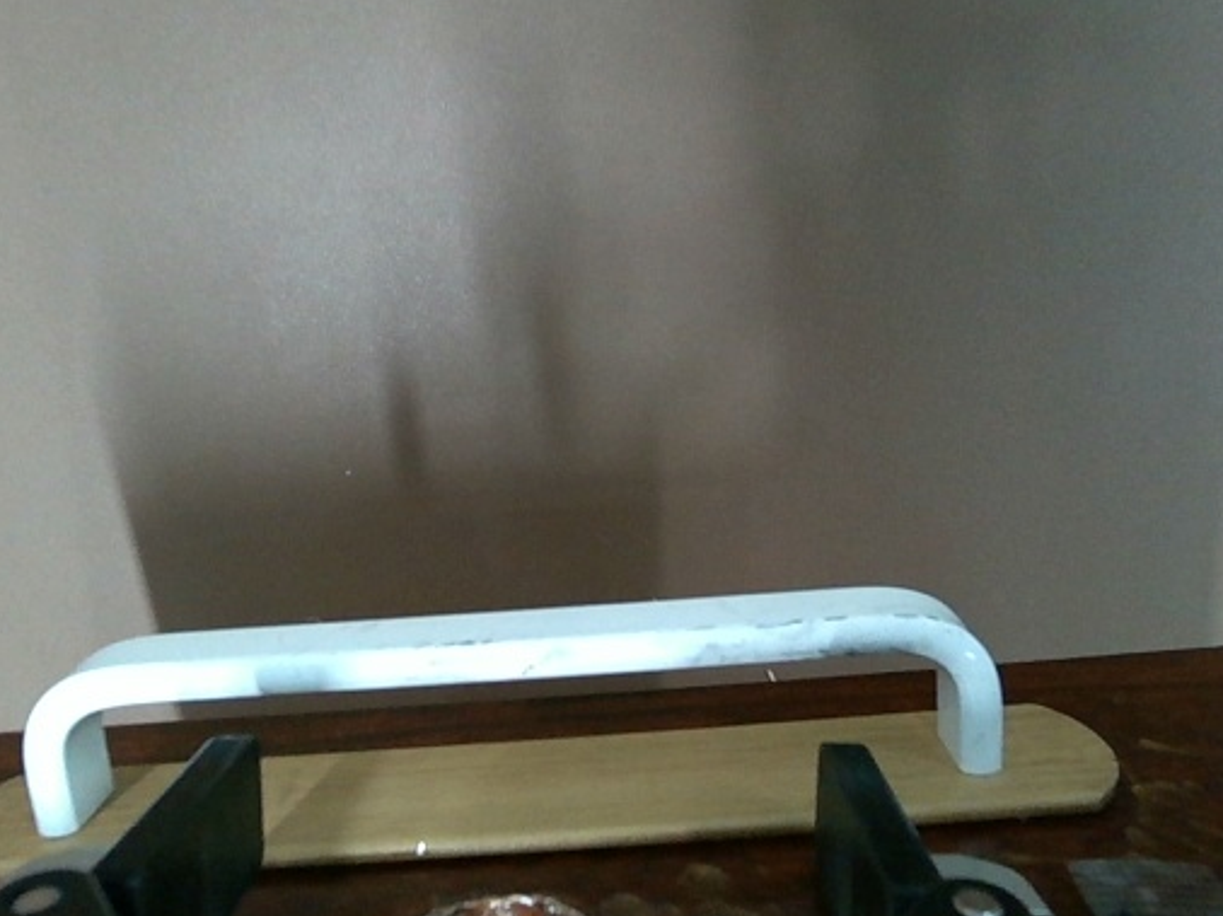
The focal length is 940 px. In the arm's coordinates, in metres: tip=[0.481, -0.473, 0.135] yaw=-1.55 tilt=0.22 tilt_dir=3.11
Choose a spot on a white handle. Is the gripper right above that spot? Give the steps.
White handle: at (856, 619)
Spot straight below the gripper: (538, 765)
Offset right in the picture: about 0.054 m
Offset up in the picture: about 0.030 m
Picture right, in the arm's axes = (cos(yaw), sin(yaw)) = (cos(-1.55), sin(-1.55)) = (0.021, -1.000)
Picture up, in the arm's axes = (-sin(yaw), cos(yaw)) = (1.000, 0.021)
Move = offset right * picture right + offset up * picture up = 0.054 * (0.021, -1.000) + 0.030 * (1.000, 0.021) = (0.031, -0.053) m
Goal = tip + move = (0.481, -0.473) + (0.031, -0.053) = (0.512, -0.526) m
Distance to move = sqrt(0.031^2 + (-0.053)^2) = 0.061 m
Lined up (within 0.02 m)? 0.061 >= 0.02, so no
